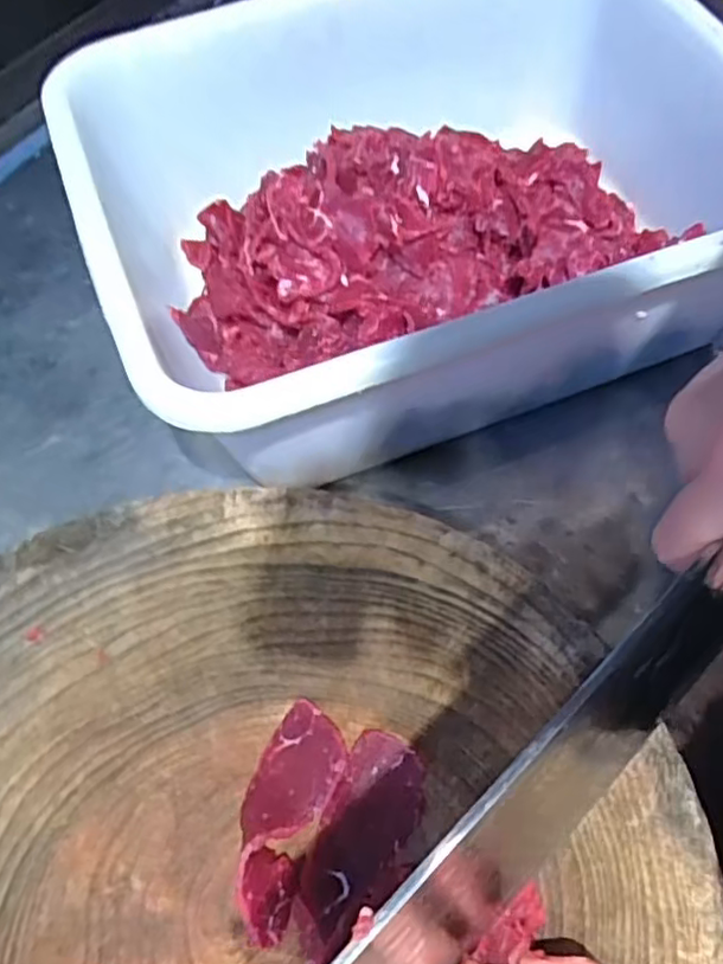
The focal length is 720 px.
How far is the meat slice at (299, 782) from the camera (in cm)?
29.3
